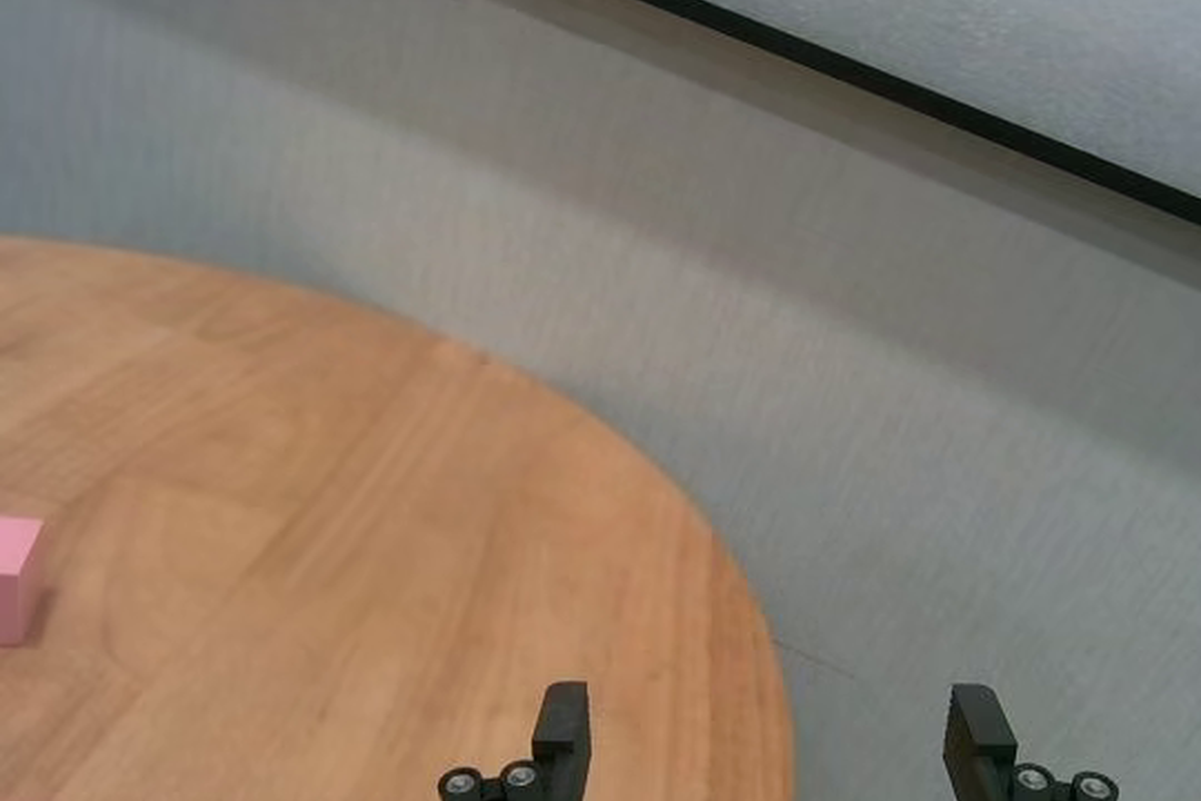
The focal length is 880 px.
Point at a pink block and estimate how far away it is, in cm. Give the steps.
Pixel: (16, 532)
Edge pixels: (21, 519), (21, 641)
Apparent size = 641 - 519 = 122 px
True size ~ 4.1 cm
Distance from the camera = focal length * true size / apparent size = 880 * 4.1 / 122 = 29.6 cm
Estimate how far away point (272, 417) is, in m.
0.449
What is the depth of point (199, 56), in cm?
56.7
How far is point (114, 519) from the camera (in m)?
0.352
